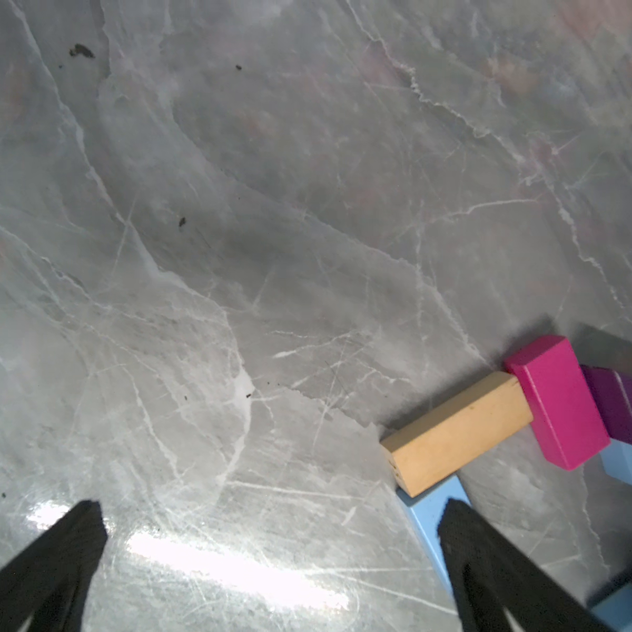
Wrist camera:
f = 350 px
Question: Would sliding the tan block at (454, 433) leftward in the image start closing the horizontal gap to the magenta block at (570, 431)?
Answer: no

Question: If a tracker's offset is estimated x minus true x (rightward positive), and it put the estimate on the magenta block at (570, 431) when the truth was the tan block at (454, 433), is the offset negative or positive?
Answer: positive

